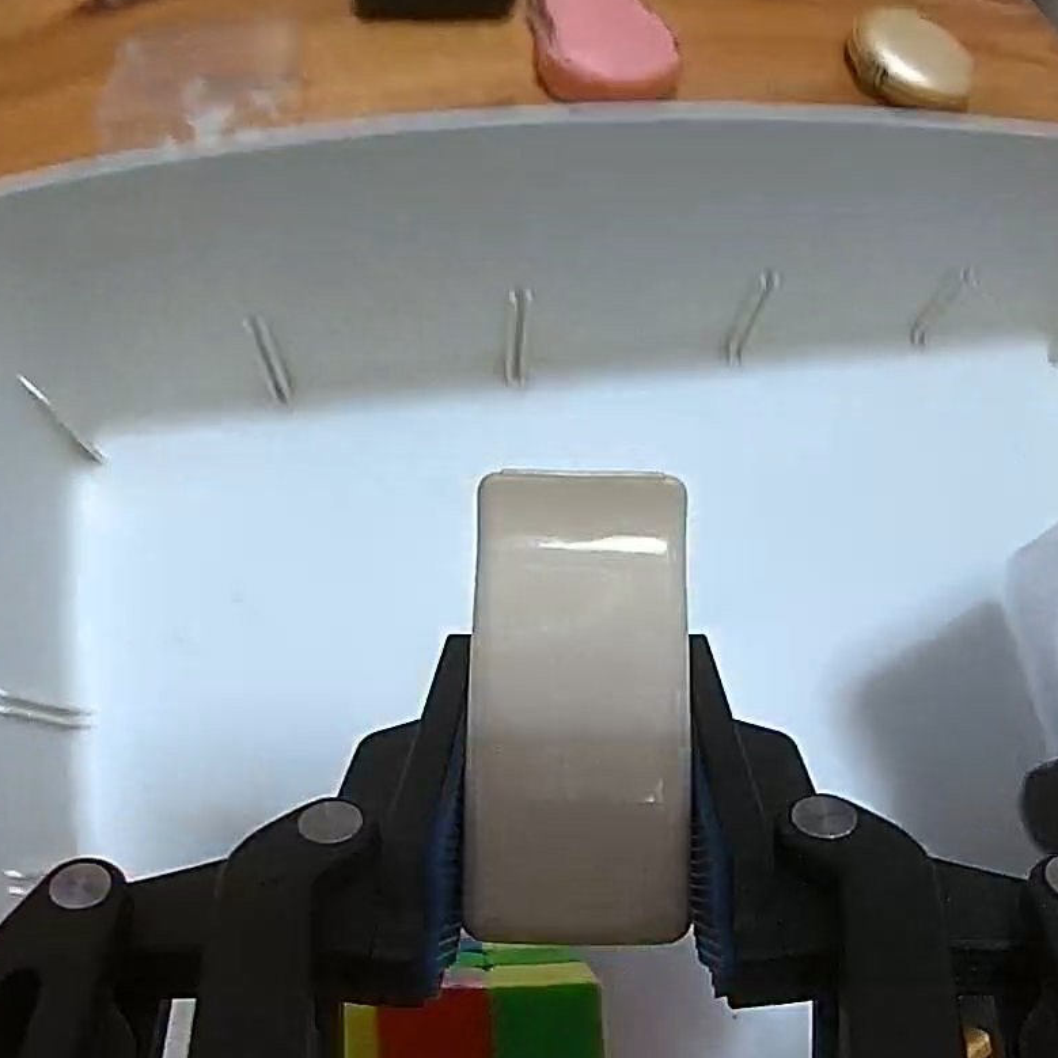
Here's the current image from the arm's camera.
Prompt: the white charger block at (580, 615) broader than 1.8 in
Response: No

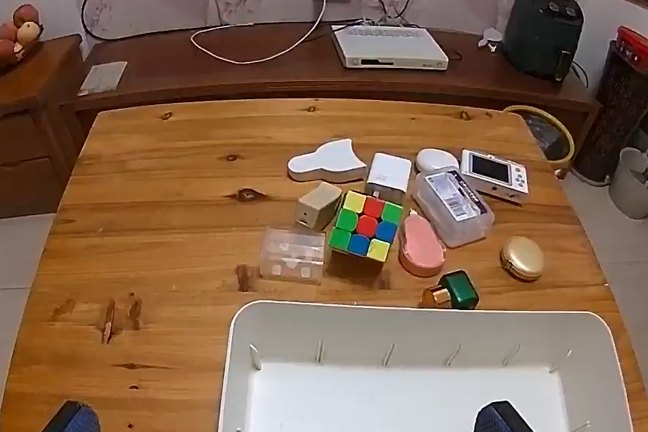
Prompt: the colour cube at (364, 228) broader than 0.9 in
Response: Yes

